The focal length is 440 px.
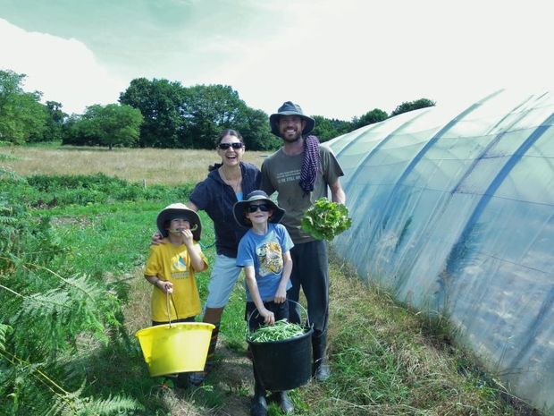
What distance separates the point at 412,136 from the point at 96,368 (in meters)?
5.39

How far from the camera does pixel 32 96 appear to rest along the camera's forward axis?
144 ft

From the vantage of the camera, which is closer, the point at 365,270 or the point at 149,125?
the point at 365,270

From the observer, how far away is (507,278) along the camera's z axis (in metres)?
3.29

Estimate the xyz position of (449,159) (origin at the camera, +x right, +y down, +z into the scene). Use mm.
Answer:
(2019, -566, 5156)

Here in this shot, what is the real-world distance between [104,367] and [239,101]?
70.7 metres

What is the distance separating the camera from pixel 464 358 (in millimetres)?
3367

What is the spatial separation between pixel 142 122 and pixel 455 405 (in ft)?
192

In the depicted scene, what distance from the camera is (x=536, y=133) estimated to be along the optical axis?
4.00m

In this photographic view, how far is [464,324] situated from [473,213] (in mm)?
1040

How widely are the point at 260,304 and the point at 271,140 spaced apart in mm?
60812

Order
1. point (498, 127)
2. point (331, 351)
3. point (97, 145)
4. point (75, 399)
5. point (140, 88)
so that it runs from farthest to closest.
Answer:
point (140, 88)
point (97, 145)
point (498, 127)
point (331, 351)
point (75, 399)

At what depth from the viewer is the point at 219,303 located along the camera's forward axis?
3.55m

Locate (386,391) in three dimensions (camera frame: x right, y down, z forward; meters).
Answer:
(0.76, 1.27, 3.04)

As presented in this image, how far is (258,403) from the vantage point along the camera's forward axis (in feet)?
9.89

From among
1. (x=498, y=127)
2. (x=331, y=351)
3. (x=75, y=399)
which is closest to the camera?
(x=75, y=399)

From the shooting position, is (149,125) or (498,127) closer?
(498,127)

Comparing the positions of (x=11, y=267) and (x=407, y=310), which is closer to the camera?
(x=11, y=267)

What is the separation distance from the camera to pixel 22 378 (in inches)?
71.8

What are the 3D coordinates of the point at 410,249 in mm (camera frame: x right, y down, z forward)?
(1429, 440, 4699)

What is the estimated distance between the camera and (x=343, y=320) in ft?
13.7

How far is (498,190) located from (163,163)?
28.4 m

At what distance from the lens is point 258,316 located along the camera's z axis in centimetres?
322
